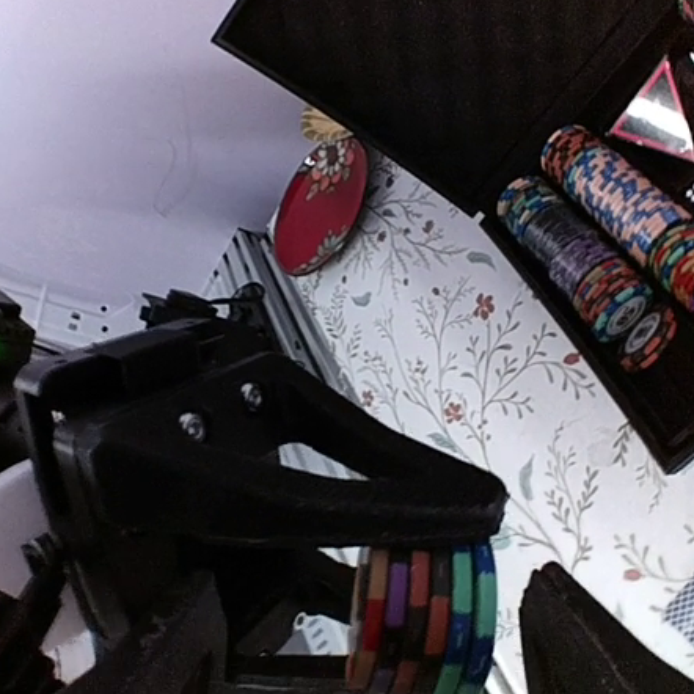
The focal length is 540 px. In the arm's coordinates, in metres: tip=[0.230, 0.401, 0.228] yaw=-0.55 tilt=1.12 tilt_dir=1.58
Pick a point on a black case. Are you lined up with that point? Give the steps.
Black case: pixel (451, 57)
Spot straight below the gripper: (372, 595)
Offset right in the image ≈ -0.037 m (measured in the arm's xy plane; from this camera angle, the point appears right of the landing spot)
Offset up in the image ≈ 0.280 m
Image right, in the arm's axes = (cos(yaw), sin(yaw)) = (cos(-0.55), sin(-0.55)) = (0.853, -0.523)
Image up, in the arm's axes = (-sin(yaw), cos(yaw)) = (0.523, 0.853)
Move = offset right · image right + offset up · image up = -0.037 · (0.853, -0.523) + 0.280 · (0.523, 0.853) = (0.115, 0.258) m
New position = tip + move = (0.230, 0.401) + (0.115, 0.258) = (0.345, 0.659) m
Length of the move = √(0.115² + 0.258²) = 0.282 m
Lined up (within 0.02 m)? 0.282 ≥ 0.02, so no
